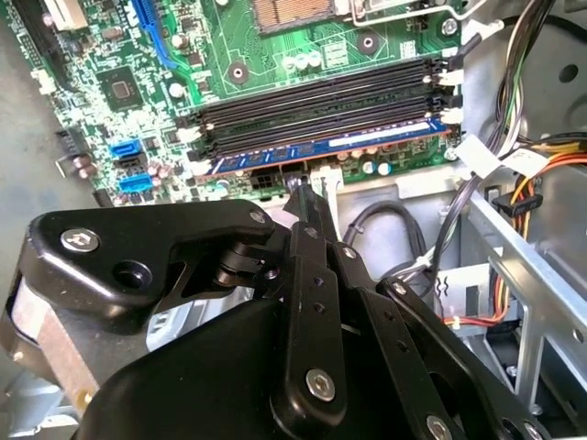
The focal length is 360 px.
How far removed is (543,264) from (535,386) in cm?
7.7

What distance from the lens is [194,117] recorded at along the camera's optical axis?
8.24 inches

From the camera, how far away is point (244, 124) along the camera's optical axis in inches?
8.57

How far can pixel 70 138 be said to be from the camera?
0.22 m

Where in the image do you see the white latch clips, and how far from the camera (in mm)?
(449, 115), 201 mm

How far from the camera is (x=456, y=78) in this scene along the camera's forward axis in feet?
0.62

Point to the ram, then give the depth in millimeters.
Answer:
(321,151), 196 millimeters

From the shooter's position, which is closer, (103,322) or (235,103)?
(103,322)

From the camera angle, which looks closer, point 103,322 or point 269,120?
point 103,322

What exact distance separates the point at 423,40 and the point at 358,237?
0.450ft

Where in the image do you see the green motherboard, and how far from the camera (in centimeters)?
(249, 64), 20.7 centimeters

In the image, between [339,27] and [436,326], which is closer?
[436,326]

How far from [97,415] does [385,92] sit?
203 millimetres

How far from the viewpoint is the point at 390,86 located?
0.21 metres

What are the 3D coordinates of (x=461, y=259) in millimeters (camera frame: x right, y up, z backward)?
(125, -30, -267)

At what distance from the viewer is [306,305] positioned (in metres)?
0.08

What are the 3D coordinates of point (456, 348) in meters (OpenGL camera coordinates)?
(0.045, -0.035, -0.098)

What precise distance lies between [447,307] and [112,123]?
0.24 meters

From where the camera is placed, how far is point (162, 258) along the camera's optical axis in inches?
3.00

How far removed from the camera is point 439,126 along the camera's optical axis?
0.19 m
